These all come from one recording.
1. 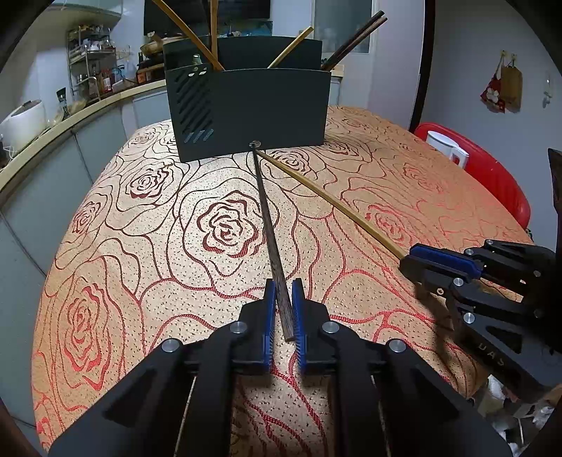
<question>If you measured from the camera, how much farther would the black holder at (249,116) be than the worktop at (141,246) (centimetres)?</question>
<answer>Approximately 8.9 cm.</answer>
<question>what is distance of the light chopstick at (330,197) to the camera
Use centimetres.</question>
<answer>Approximately 20.1 cm.</answer>
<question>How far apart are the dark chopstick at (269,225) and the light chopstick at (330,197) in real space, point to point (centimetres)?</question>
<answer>I'd say 7.1 cm.</answer>
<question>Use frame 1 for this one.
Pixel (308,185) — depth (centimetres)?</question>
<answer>Estimated at 21.7 cm.</answer>
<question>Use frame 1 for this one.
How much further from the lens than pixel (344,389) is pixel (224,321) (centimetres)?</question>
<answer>I'd say 6.6 cm.</answer>
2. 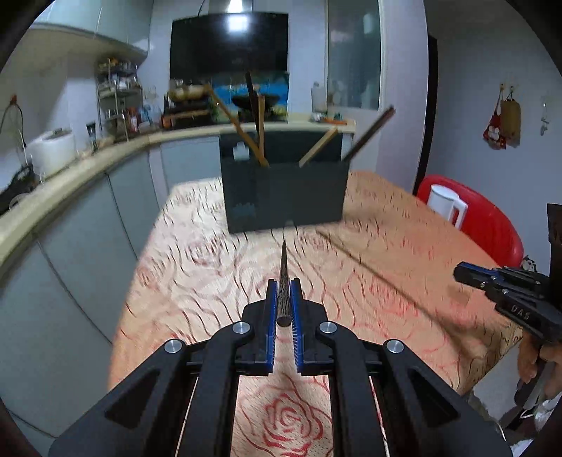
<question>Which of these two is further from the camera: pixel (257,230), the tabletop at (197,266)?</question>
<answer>I'd go with pixel (257,230).</answer>
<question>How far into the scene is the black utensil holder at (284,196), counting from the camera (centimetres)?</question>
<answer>34.3 cm, roughly.</answer>
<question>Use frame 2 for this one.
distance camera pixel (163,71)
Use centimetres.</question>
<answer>Estimated at 111.3 cm.</answer>
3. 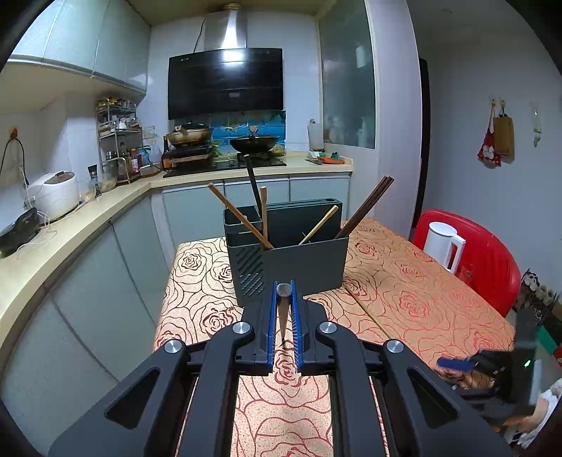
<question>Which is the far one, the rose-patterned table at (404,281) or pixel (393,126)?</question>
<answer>That's pixel (393,126).</answer>
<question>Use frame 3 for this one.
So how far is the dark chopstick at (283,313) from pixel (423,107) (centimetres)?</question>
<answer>I'd say 246.4 cm.</answer>
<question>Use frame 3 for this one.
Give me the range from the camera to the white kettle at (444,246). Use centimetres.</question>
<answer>I'd estimate 67.3 cm.</answer>
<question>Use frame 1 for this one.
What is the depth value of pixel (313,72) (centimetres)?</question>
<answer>It's roughly 21.5 cm from the lens.</answer>
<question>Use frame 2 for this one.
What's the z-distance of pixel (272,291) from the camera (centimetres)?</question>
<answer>It's about 11.1 cm away.</answer>
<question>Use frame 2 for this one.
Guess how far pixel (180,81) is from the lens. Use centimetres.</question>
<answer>Approximately 117.2 cm.</answer>
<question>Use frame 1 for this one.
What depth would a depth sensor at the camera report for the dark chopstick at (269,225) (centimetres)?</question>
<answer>Depth: 17.0 cm.</answer>
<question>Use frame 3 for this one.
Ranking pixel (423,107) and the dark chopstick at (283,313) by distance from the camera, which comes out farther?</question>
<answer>It's pixel (423,107).</answer>
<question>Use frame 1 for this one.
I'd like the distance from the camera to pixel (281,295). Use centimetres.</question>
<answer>Its depth is about 12.6 cm.</answer>
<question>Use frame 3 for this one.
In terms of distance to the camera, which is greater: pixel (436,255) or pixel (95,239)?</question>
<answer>Pixel (436,255), it's more distant.</answer>
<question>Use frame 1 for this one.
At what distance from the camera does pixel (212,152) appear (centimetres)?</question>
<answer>Maybe 26.2 cm.</answer>
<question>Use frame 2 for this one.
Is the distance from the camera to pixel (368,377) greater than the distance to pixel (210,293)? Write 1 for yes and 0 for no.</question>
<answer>0</answer>
